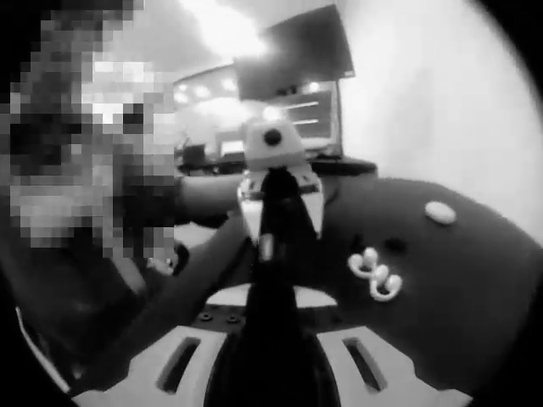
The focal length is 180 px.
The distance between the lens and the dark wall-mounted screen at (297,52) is 543 mm.
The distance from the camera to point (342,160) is 1352 mm.
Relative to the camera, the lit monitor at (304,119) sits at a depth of 708 mm.
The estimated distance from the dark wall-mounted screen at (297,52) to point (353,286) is 813 mm.
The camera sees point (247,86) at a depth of 809 mm.
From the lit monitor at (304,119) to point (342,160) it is 775 mm.
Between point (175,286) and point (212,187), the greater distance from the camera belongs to point (212,187).
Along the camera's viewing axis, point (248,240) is 215 mm out.
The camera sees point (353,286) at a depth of 125 mm.
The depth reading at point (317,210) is 152 mm.
